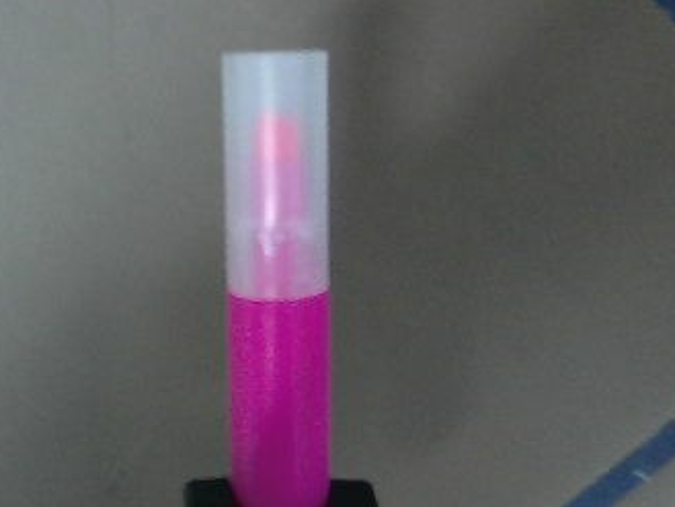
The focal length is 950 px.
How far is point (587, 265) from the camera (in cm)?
23.9
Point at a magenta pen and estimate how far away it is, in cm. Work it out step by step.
Location: (273, 91)
Endpoints: (230, 369), (326, 369)
Apparent size = 326 − 230 = 96 px
Actual size ≈ 1.5 cm
Depth = focal length × actual size ÷ apparent size = 950 × 1.5 ÷ 96 = 14.8 cm
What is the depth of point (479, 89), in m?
0.227
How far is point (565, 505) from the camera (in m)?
0.259
